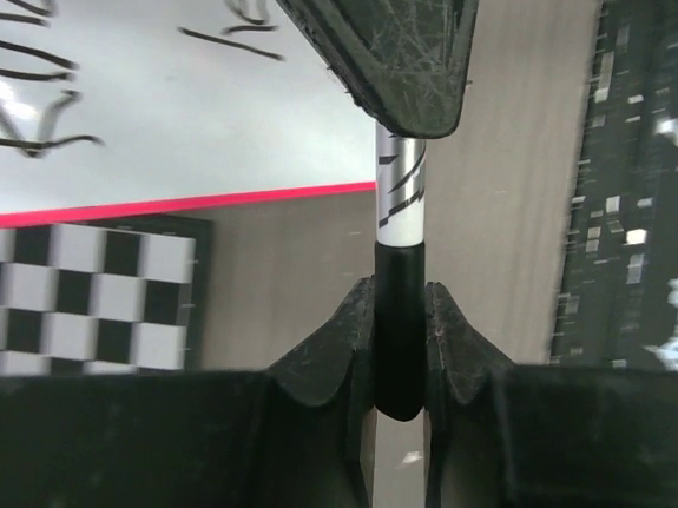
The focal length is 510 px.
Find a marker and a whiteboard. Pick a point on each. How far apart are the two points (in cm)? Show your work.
Marker: at (401, 331), depth ≈ 11.0 cm
Whiteboard: at (124, 90), depth ≈ 24.6 cm
Difference in the image plane ≈ 16.3 cm
Depth difference = 24.6 − 11.0 = 13.6 cm
Straight-line distance = √(difference in the image plane² + depth difference²) = √(16.3² + 13.6²) = 21.2 cm
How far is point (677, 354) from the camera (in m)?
0.43
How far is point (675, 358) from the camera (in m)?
0.43
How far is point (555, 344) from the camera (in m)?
0.43
